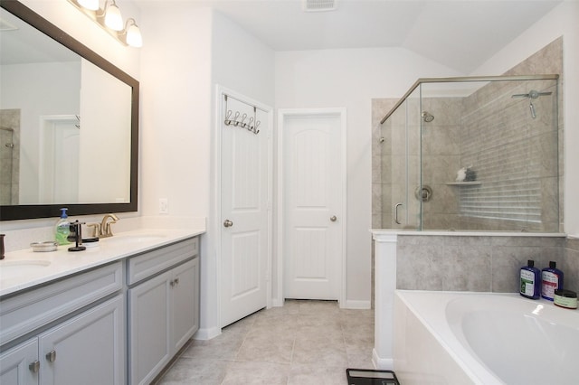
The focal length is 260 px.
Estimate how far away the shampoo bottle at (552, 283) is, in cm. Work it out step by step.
Edge pixels: (552, 260), (552, 300)
True size ≈ 23.7 cm
Apparent size = 300 - 260 = 40 px
Distance = focal length × true size / apparent size = 260 × 23.7 / 40 = 154.1 cm
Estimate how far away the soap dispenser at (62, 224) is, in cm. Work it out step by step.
Edge pixels: (62, 207), (62, 245)
True size ≈ 20.5 cm
Apparent size = 245 - 207 = 38 px
Distance = focal length × true size / apparent size = 260 × 20.5 / 38 = 140.3 cm
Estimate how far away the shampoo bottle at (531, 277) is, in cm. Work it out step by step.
Edge pixels: (530, 259), (530, 299)
True size ≈ 24.0 cm
Apparent size = 299 - 259 = 40 px
Distance = focal length × true size / apparent size = 260 × 24.0 / 40 = 156.0 cm
